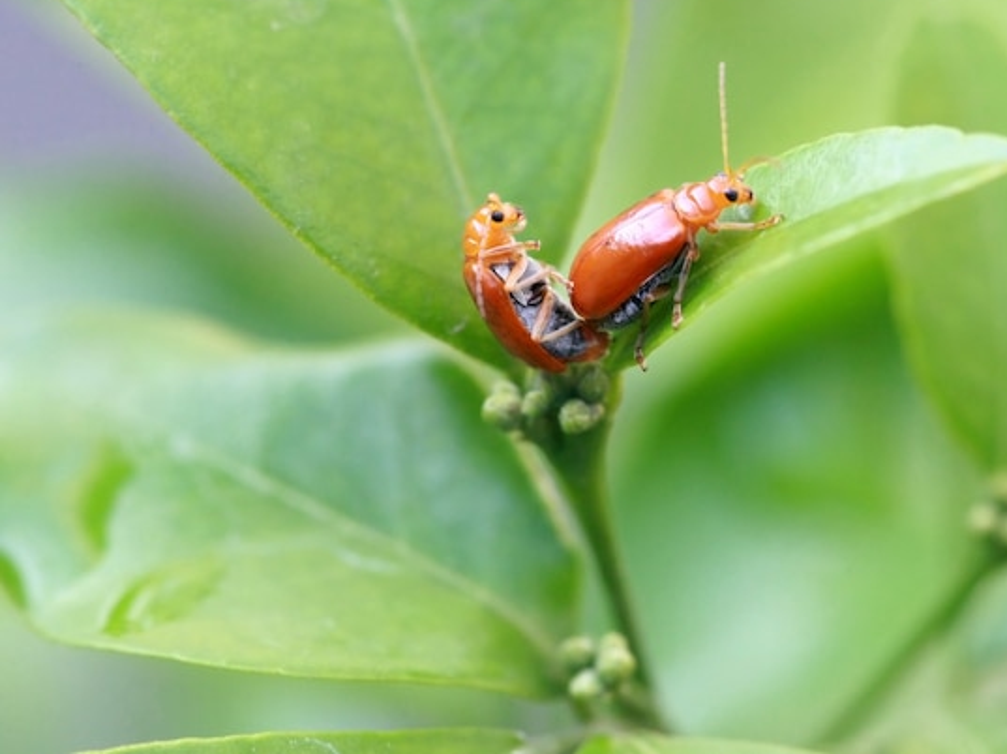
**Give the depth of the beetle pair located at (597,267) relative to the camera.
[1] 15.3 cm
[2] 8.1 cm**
2

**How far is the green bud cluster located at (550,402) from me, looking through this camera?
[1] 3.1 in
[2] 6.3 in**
1

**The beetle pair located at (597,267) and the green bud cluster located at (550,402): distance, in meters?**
0.006 m.

